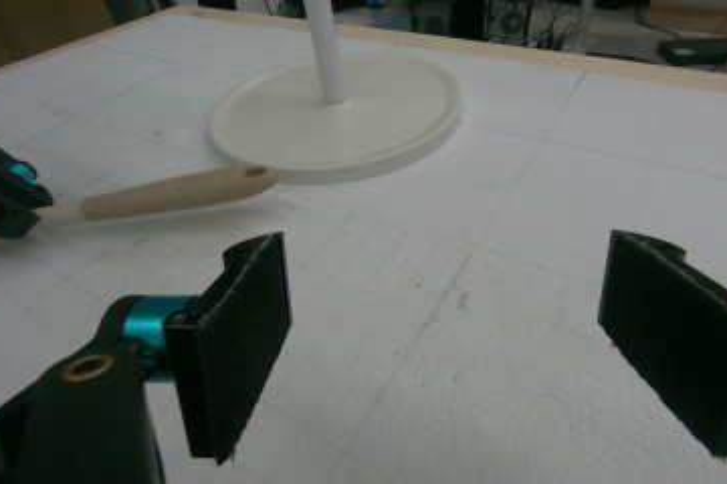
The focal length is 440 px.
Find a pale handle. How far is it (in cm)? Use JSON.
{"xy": [223, 186], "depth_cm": 25.4}
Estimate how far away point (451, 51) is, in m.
0.46
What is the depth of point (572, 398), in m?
0.18
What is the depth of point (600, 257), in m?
0.23
